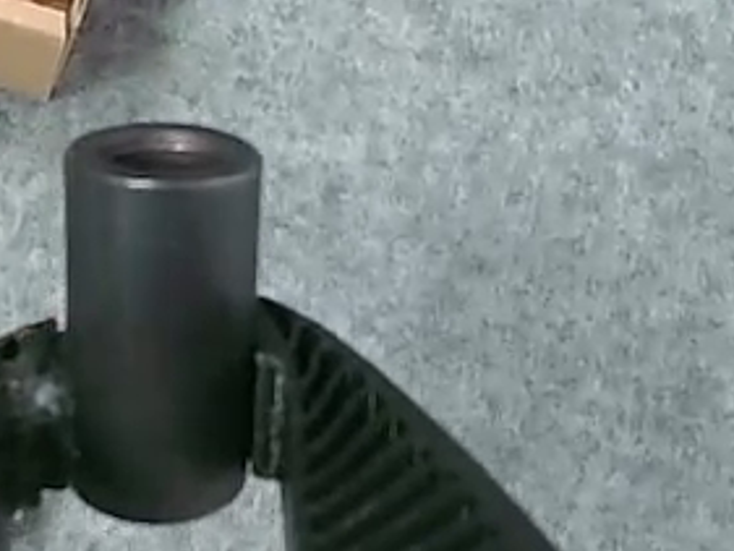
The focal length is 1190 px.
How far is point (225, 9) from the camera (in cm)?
28.5
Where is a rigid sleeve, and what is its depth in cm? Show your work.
Position in the image: (163, 314)
Edge pixels: (66, 323), (254, 323)
Span in pixels = 254 − 66 = 188 px
Physical span ≈ 1.9 cm
Depth = focal length × physical span ÷ span in pixels = 1190 × 1.9 ÷ 188 = 12.0 cm
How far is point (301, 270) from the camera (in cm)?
27.2
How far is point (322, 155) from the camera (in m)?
0.280
